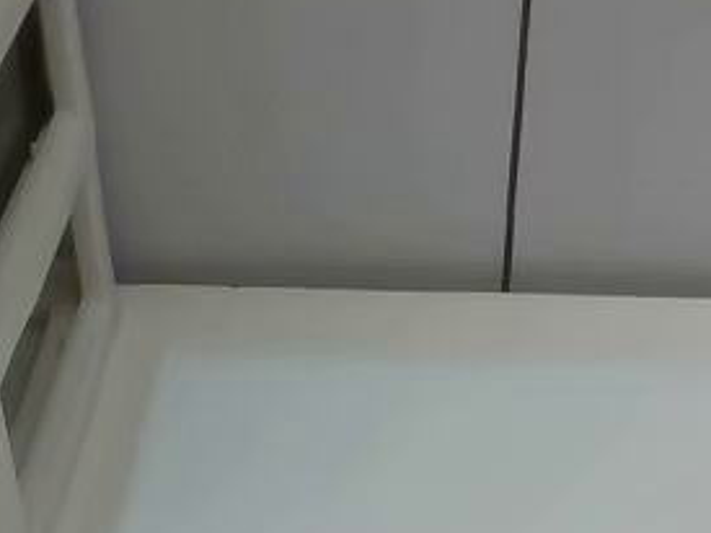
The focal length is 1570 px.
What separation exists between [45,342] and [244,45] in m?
0.157

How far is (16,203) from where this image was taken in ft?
1.906

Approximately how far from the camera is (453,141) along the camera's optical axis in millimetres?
717

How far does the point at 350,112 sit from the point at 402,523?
20.6cm

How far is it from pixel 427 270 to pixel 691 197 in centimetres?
12.6

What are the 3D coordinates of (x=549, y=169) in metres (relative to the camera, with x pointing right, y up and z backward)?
(0.088, 0.044, -0.723)

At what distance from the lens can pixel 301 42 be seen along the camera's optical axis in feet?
2.273

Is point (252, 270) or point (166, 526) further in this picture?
point (252, 270)

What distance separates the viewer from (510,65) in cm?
69.4

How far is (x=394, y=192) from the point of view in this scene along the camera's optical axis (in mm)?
734

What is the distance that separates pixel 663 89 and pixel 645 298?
0.309 ft

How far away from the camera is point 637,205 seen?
2.399 ft

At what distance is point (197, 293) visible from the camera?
719 millimetres

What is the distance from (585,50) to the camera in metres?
0.688

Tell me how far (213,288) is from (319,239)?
59 millimetres

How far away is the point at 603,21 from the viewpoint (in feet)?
2.227

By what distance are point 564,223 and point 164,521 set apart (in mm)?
253

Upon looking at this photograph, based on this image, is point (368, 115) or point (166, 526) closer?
point (166, 526)

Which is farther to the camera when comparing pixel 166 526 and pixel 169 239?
pixel 169 239

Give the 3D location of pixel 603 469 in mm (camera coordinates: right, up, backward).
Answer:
(98, -80, -620)

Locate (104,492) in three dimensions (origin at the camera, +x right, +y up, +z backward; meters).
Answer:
(-0.097, -0.087, -0.602)
